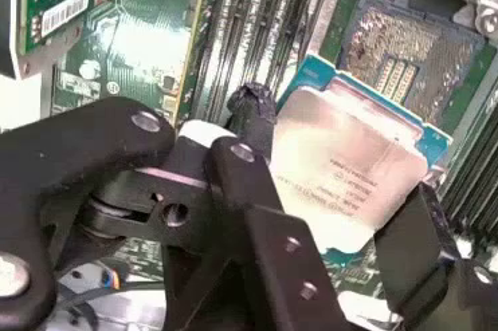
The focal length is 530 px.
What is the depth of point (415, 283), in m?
0.136
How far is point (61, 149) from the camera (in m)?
0.087
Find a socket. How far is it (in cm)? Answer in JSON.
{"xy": [412, 47], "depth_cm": 21.2}
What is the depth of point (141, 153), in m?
0.098
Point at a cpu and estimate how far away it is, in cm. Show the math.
Location: (360, 169)
Edge pixels: (274, 124), (401, 203)
Apparent span = √((401 - 274)² + (203 - 124)²) = 150 px
Physical span ≈ 4.3 cm
Distance from the camera = focal length × physical span / apparent span = 530 × 4.3 / 150 = 15.2 cm
